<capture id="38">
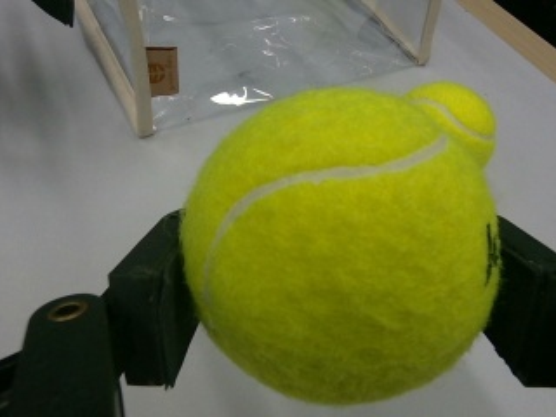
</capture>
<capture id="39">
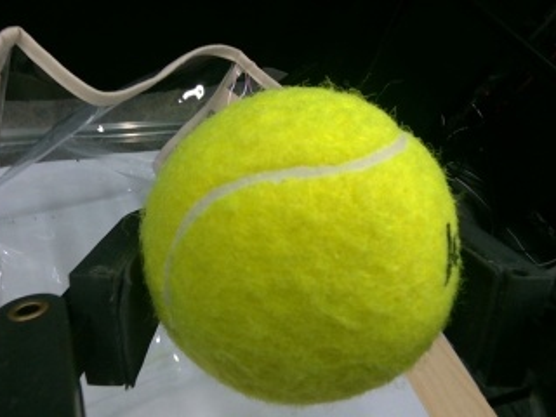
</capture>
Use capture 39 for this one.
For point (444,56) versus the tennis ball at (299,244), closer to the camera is the tennis ball at (299,244).
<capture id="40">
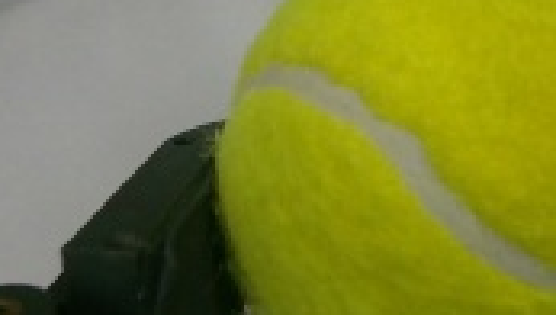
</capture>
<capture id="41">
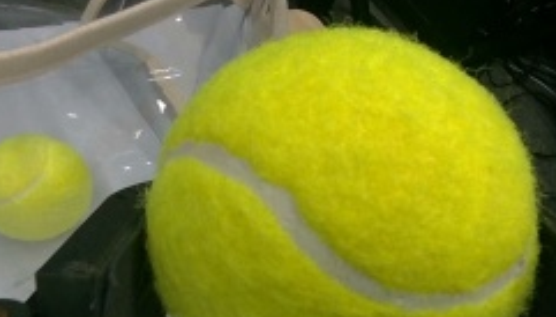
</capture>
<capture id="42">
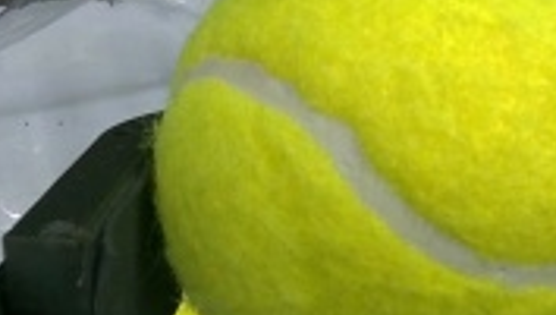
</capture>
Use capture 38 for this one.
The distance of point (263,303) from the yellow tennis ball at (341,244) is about 0.016 m.
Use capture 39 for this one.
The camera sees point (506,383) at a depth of 0.075 m.
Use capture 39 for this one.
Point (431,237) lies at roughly 0.064 m from the camera.
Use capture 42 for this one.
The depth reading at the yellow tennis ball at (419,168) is 0.059 m.
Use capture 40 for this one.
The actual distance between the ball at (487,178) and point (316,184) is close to 0.017 m.
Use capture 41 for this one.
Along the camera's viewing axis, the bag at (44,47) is 0.153 m out.
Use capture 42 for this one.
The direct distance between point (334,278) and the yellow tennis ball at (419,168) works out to 0.013 m.
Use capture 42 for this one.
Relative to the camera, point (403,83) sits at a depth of 0.060 m.
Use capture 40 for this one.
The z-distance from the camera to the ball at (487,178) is 0.058 m.
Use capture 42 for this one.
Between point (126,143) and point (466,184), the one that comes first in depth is point (466,184).
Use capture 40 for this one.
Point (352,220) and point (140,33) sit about 0.116 m from each other.
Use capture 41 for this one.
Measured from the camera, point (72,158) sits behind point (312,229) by 0.250 m.
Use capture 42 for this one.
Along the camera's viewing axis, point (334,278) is 0.064 m out.
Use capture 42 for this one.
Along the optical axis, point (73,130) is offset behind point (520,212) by 0.289 m.
